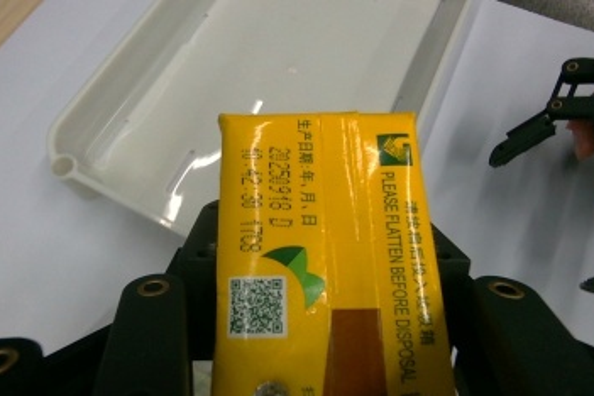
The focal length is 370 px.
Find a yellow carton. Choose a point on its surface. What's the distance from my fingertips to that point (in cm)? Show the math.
Where the fingertips would meet: at (305, 227), depth ~ 11.4 cm
Yellow carton: at (332, 339), depth ~ 6.8 cm
Ahead = object depth - fingertip depth = 6.8 - 11.4 = -4.6 cm
Right of the fingertips ~ 0.1 cm
Down from the fingertips ~ 1.8 cm
Total distance = sqrt(ahead**2 + right**2 + down**2) = sqrt((-4.6)**2 + 0.1**2 + 1.8**2) = 4.9 cm
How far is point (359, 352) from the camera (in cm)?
6.8
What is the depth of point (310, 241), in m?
0.073
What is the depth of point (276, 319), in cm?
6.9
